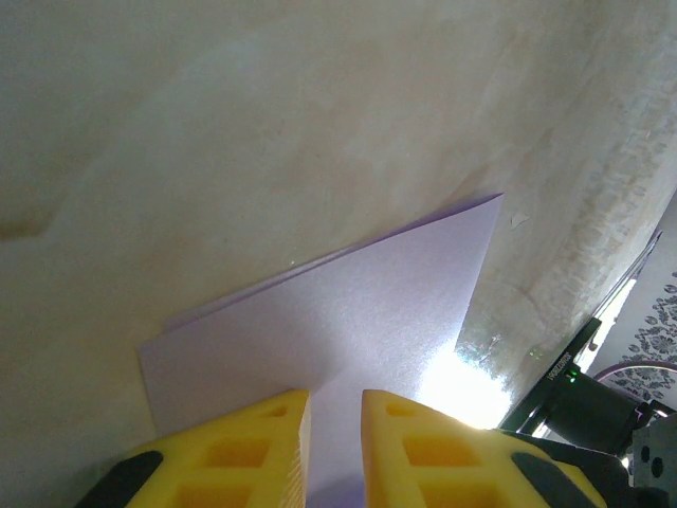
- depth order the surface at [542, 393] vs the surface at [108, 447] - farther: the surface at [542, 393]
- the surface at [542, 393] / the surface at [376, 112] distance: 379 mm
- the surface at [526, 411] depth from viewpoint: 361 mm
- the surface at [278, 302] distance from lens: 74 mm
